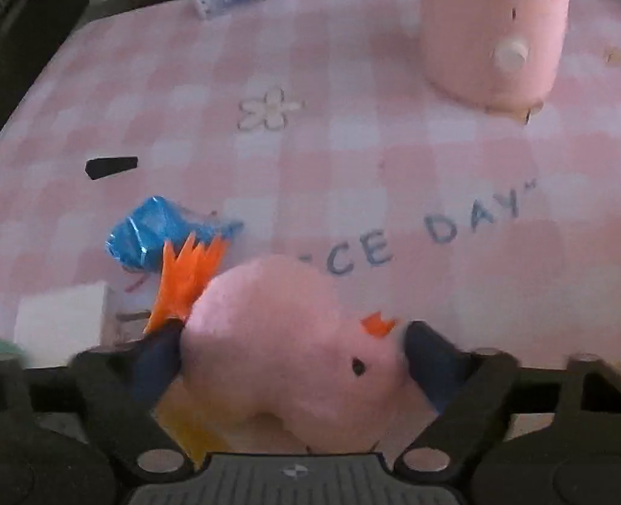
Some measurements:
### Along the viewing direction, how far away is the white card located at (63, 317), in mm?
About 173 mm

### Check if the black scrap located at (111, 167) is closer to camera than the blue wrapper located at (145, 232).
Nope

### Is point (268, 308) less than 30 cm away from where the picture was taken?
Yep

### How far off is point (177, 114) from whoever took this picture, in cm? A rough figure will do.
About 27 cm

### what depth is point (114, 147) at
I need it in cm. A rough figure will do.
About 27 cm

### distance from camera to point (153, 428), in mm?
About 65 mm

